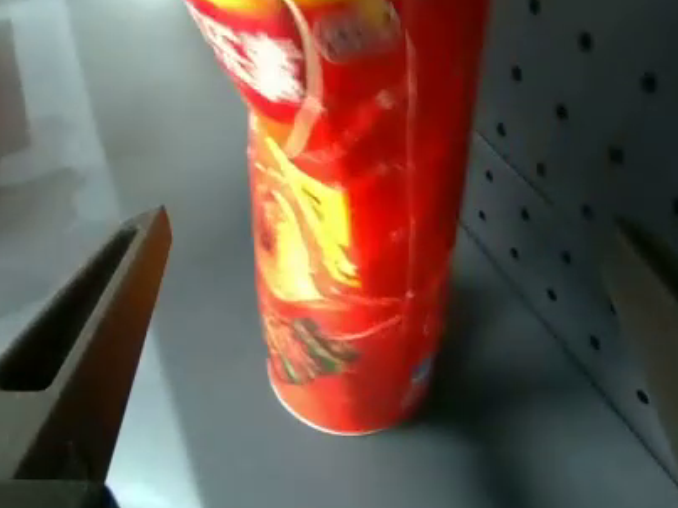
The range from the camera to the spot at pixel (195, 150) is 34.0 centimetres.
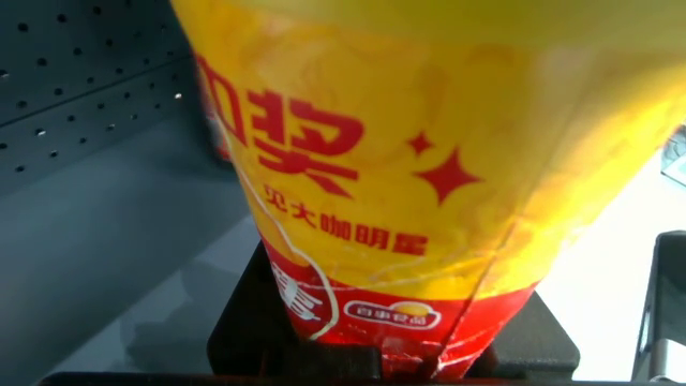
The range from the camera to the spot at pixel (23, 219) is 27.5 centimetres.
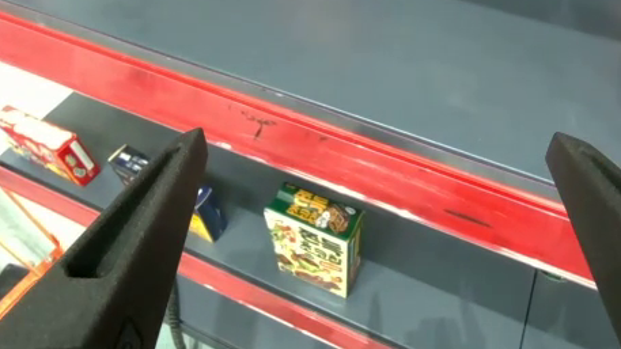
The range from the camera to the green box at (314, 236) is 52.3 centimetres.
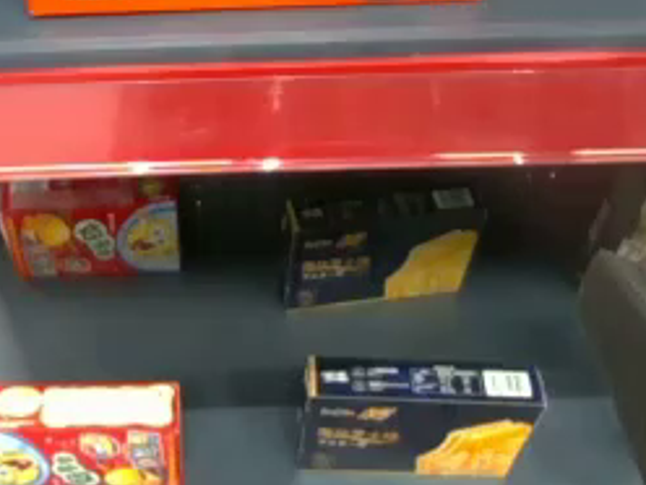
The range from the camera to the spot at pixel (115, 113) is 31.7 centimetres.
